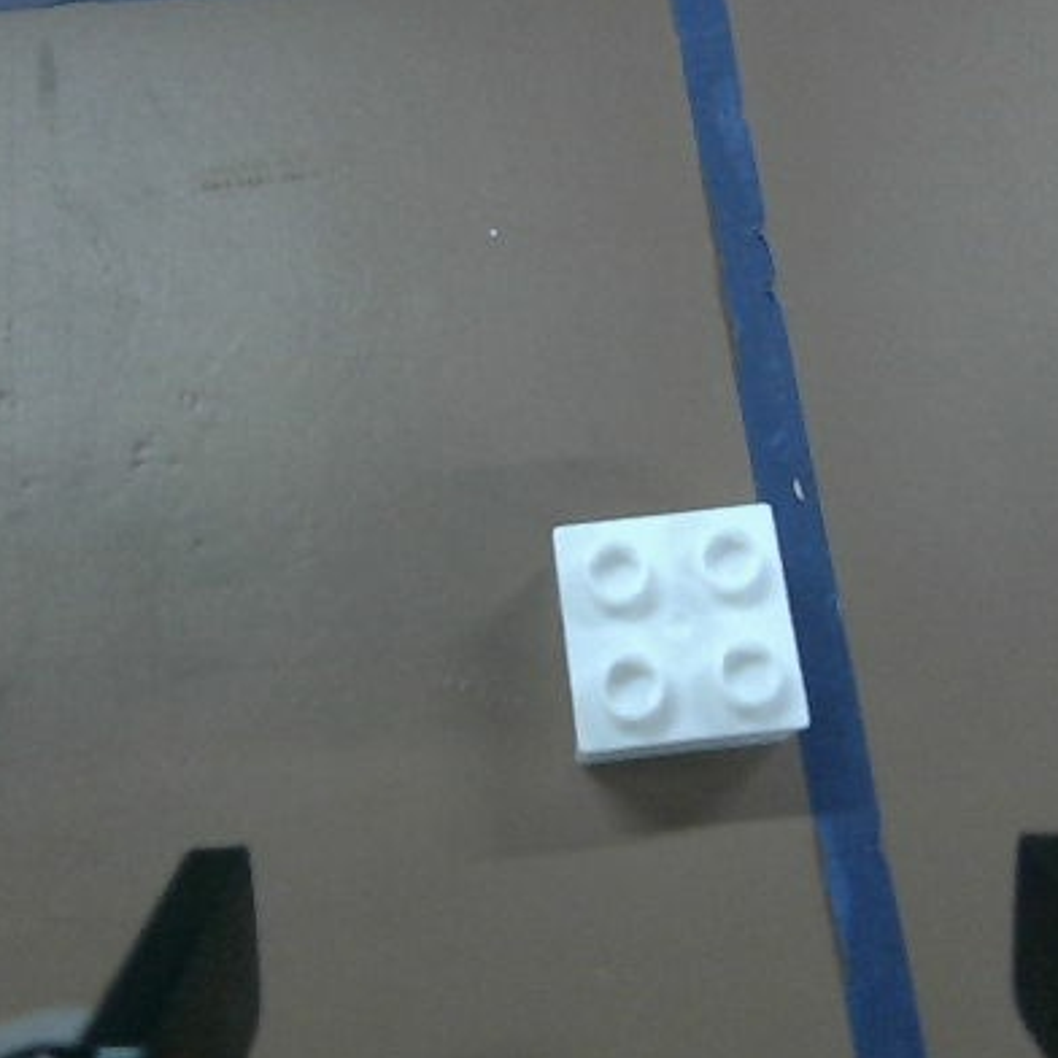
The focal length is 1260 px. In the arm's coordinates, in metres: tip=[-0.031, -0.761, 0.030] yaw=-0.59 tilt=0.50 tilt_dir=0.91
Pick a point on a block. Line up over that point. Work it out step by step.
Block: at (681, 657)
Spot straight below the gripper: (611, 881)
Offset right in the picture ≈ 0.009 m
Offset up in the picture ≈ 0.028 m
Picture right, in the arm's axes = (cos(yaw), sin(yaw)) = (cos(-0.59), sin(-0.59)) = (0.831, -0.556)
Picture up, in the arm's axes = (-sin(yaw), cos(yaw)) = (0.556, 0.831)
Move = offset right · picture right + offset up · picture up = 0.009 · (0.831, -0.556) + 0.028 · (0.556, 0.831) = (0.023, 0.018) m
Target = tip + move = (-0.031, -0.761) + (0.023, 0.018) = (-0.008, -0.743) m
Length of the move = √(0.023² + 0.018²) = 0.029 m
Lined up before moving (within 0.02 m)? 0.029 ≥ 0.02, so no
